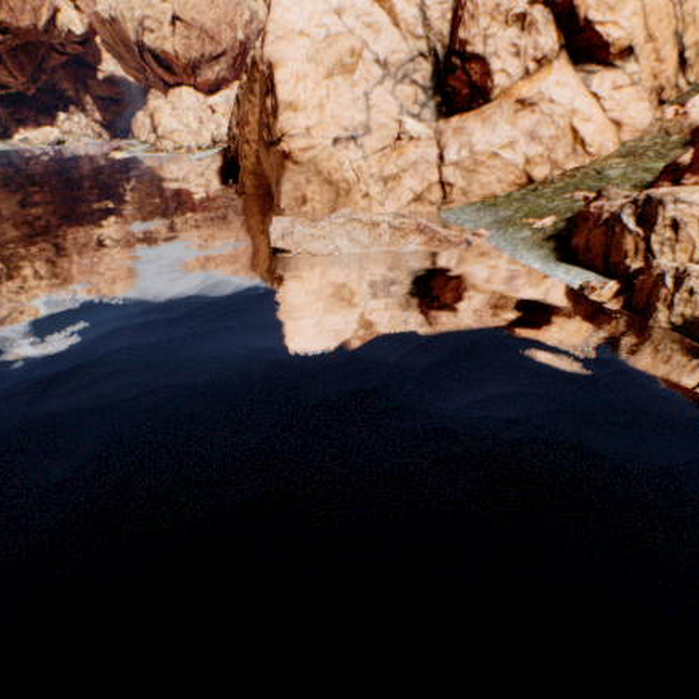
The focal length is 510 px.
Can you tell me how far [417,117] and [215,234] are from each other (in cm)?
2724

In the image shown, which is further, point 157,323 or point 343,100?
point 343,100

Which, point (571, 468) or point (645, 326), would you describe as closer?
point (571, 468)

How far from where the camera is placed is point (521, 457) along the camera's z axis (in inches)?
536

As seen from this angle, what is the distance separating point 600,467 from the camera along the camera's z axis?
1332cm

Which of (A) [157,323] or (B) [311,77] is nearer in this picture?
(A) [157,323]

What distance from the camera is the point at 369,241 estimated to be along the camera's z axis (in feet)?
107

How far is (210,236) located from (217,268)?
8183 millimetres

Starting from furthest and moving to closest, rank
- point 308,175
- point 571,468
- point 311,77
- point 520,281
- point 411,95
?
1. point 411,95
2. point 311,77
3. point 308,175
4. point 520,281
5. point 571,468

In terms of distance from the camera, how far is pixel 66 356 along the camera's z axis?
1863 cm

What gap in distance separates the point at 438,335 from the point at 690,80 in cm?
5157

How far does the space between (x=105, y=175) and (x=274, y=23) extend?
109 ft

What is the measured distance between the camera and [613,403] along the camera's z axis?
53.5ft

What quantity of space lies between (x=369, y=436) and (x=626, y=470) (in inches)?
259

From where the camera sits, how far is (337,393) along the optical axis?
16.5m

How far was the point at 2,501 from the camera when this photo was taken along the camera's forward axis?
1162cm

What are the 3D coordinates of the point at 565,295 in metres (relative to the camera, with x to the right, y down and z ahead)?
(10.39, -2.55, 25.50)

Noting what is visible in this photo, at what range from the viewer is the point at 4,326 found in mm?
21195

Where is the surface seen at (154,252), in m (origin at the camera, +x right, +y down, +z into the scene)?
(-12.34, -6.09, 32.16)

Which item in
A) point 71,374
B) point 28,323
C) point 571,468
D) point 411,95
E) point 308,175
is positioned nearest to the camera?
point 571,468

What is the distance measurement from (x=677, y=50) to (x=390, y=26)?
27330 mm

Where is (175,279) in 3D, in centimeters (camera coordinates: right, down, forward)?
(-930, -369, 2712)

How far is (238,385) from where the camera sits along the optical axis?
55.4 ft
